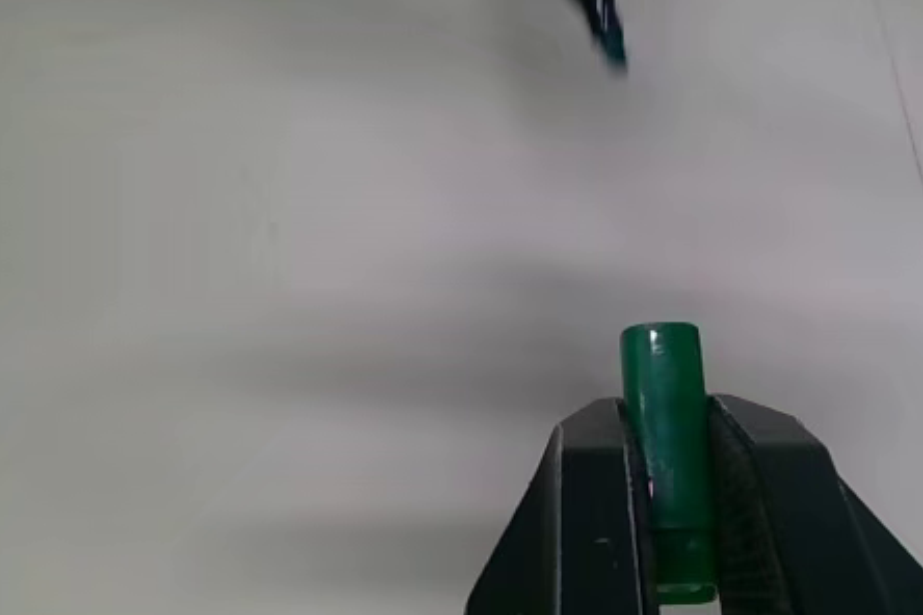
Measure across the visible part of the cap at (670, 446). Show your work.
True size ≈ 3.4 cm
Opposite edges: (660, 322), (684, 604)
Size in pixels = √((684 - 660)² + (604 - 322)²) = 283 px
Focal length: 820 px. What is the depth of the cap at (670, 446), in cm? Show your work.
Distance from the camera = focal length × true size / size in pixels = 820 × 3.4 / 283 = 9.9 cm
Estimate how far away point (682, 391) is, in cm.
9.7
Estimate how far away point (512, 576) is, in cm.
7.0
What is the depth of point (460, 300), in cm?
19.2
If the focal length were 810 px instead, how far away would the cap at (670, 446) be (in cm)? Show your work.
Distance from the camera = focal length × true size / size in pixels = 810 × 3.4 / 283 = 9.7 cm
